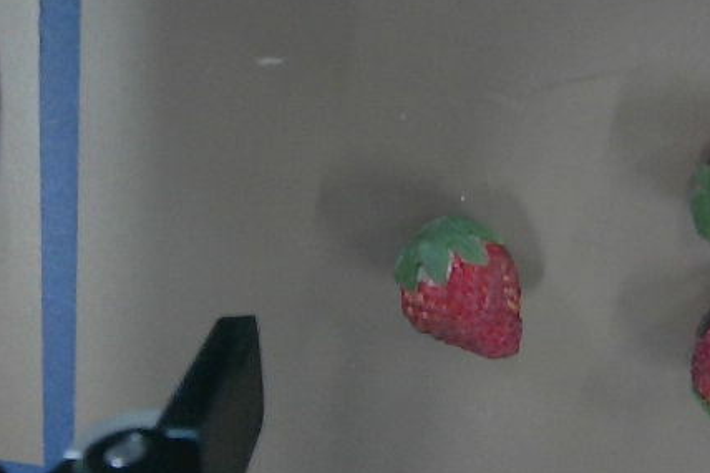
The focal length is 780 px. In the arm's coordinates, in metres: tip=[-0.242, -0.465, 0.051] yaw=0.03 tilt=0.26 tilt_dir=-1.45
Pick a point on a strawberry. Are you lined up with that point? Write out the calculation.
Strawberry: at (457, 273)
Where the gripper would land: (479, 228)
Gap right in the picture ~ -0.006 m
Gap up in the picture ~ -0.008 m
Picture right, in the arm's axes = (cos(yaw), sin(yaw)) = (cos(0.03), sin(0.03)) = (1.000, 0.030)
Picture up, in the arm's axes = (-sin(yaw), cos(yaw)) = (-0.030, 1.000)
Move = gap right * picture right + gap up * picture up = -0.006 * (1.000, 0.030) + (-0.008) * (-0.030, 1.000) = (-0.006, -0.008) m
Goal = tip + move = (-0.242, -0.465) + (-0.006, -0.008) = (-0.248, -0.473) m
Distance to move = sqrt((-0.006)**2 + (-0.008)**2) = 0.010 m
Lined up (within 0.02 m)? 0.010 < 0.02, so yes
